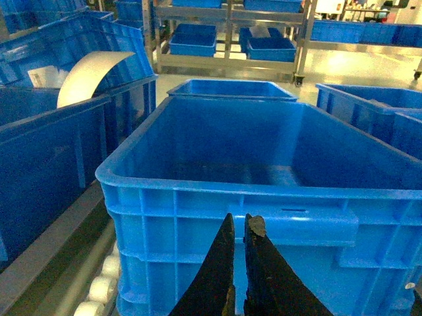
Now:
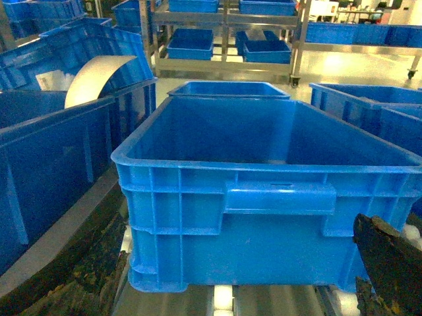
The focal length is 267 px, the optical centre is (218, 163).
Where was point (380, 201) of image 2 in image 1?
[406, 230]
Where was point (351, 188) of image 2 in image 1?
[375, 215]
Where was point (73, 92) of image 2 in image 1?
[66, 90]
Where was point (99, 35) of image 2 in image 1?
[96, 29]
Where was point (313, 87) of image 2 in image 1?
[320, 87]
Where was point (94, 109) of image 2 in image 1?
[87, 110]
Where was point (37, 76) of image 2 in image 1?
[29, 72]
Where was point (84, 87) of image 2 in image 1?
[77, 85]
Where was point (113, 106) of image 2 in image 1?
[108, 105]
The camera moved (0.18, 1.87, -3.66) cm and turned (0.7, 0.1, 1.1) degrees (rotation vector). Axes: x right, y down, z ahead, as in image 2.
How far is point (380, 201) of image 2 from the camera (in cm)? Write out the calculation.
Match in image 1: (406, 230)
Lens distortion: small
Without the rotation = (406, 230) rotated by (-0.7, -0.1, -1.1) degrees = (407, 230)
Shift in y = 230 − 201 = 29 px
Pixels from centre = 230 − 163 = 67 px
Depth = (focal length × move down − pixels from centre × move ahead) / shift = (267 × 1.87 − 67 × (-3.66)) / 29 = (499.29 − (-245.22)) / 29 = 744.51 / 29 = 25.7 cm
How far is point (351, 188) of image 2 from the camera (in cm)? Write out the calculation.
Match in image 1: (375, 215)
Lens distortion: small
Without the rotation = (375, 215) rotated by (-0.7, -0.1, -1.1) degrees = (376, 215)
Shift in y = 215 − 188 = 27 px
Pixels from centre = 215 − 163 = 52 px
Depth = (focal length × move down − pixels from centre × move ahead) / shift = (267 × 1.87 − 52 × (-3.66)) / 27 = (499.29 − (-190.32)) / 27 = 689.61 / 27 = 25.5 cm
